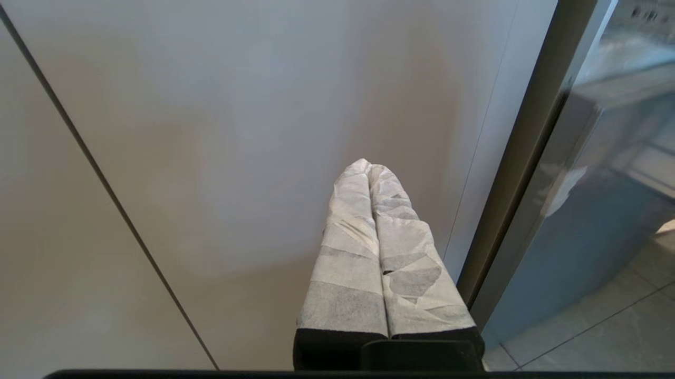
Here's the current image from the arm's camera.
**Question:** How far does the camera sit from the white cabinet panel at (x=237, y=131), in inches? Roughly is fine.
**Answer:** 14 inches

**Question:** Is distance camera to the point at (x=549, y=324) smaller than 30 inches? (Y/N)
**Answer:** N

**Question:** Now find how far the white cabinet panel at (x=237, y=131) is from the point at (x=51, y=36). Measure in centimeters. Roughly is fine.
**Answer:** 15 centimeters

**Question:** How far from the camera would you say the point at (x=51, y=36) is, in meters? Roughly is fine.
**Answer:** 0.24 meters

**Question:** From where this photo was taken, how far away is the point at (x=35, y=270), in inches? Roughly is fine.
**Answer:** 14 inches

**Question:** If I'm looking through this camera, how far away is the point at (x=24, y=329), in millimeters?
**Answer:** 389 millimeters

